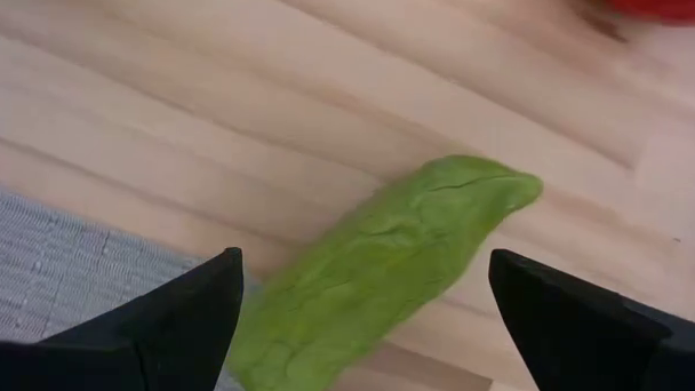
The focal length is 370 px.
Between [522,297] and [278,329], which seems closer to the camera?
[522,297]

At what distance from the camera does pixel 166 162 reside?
147mm

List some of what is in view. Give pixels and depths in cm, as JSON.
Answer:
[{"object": "long green vegetable", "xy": [375, 271], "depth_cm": 14.3}]

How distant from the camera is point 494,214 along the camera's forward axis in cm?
15.0

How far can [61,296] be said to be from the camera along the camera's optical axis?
0.142 meters

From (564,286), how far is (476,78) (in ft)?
0.355

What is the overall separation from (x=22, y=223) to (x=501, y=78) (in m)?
0.205

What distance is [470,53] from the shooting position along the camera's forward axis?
0.161 m

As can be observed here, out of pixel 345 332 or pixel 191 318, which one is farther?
pixel 345 332

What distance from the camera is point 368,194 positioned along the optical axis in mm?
157

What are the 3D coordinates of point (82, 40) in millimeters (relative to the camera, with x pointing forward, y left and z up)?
(142, 104, 61)

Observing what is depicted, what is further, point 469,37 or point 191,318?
point 469,37

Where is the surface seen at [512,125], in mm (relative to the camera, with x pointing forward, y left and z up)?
(165, -73, 31)

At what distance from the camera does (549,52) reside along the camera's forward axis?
0.165 m

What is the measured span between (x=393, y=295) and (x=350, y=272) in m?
0.020

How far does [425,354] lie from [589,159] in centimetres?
11.5

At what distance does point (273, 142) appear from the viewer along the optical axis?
152 millimetres

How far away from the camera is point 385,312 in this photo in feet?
0.485
